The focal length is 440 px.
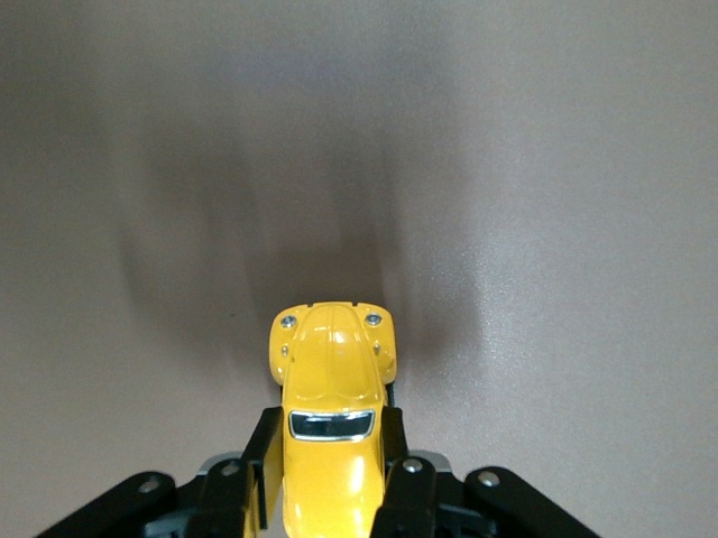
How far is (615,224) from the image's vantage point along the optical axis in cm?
16.1

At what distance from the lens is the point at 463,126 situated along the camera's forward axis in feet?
0.527

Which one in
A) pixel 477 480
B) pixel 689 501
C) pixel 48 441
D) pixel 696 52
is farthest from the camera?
pixel 48 441

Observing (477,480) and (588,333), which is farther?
(588,333)

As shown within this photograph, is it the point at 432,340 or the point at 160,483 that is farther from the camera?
the point at 432,340

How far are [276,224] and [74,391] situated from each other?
0.119 meters

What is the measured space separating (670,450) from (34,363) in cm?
26.9

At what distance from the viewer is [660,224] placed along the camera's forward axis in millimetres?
159

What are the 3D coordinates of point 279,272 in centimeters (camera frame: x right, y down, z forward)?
(-3.3, 0.1, 17.4)

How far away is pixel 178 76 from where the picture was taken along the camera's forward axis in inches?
6.54

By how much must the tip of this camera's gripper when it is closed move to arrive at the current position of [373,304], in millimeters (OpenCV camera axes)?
(15, -46, 9)

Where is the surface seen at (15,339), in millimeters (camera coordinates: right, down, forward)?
(-151, 30, 188)

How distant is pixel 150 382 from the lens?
186 mm

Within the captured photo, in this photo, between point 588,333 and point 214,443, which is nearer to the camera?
point 588,333

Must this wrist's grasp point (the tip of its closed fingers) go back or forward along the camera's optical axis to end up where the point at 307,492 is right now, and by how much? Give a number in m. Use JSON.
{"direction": "back", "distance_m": 0.033}

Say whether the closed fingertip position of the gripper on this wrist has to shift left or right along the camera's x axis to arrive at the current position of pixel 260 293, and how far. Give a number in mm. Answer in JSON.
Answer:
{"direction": "left", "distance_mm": 30}

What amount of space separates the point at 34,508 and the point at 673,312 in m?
0.288

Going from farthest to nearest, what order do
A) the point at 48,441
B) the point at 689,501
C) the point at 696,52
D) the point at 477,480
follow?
the point at 48,441, the point at 689,501, the point at 696,52, the point at 477,480

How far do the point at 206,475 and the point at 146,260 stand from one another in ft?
0.324

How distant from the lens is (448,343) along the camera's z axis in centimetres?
17.3

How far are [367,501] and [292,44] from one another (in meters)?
0.160

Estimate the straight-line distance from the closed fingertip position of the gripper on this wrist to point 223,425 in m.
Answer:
0.054

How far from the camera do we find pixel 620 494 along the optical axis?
0.175 metres

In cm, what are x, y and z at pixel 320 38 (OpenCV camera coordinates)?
(-1.5, -8.6, 16.0)

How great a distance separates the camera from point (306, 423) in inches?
5.32

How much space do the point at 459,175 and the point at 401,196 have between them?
23 mm

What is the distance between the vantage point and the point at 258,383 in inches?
7.16
